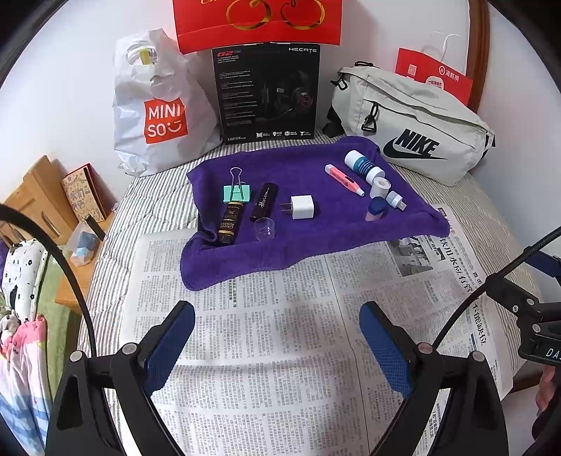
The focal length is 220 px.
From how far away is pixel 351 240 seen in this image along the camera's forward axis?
0.843 feet

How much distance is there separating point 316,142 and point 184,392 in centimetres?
51.6

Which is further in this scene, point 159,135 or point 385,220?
point 159,135

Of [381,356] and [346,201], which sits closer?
[381,356]

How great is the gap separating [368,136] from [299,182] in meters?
0.192

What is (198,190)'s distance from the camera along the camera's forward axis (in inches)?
12.01

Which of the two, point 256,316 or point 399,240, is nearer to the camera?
point 256,316

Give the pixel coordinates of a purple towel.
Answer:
(315, 225)

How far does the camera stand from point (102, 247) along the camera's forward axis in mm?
291

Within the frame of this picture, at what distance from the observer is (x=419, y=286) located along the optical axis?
23.6 cm

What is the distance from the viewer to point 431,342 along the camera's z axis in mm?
186

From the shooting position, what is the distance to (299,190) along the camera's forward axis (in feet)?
1.115

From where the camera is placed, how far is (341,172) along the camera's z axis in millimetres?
346

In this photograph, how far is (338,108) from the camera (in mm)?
424

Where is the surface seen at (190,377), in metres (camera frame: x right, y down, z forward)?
(-0.089, 0.138, 0.177)

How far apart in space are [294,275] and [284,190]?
0.485 feet

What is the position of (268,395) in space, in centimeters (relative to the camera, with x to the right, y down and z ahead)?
(-0.8, 14.3, 16.7)

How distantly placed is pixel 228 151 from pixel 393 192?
34.9cm
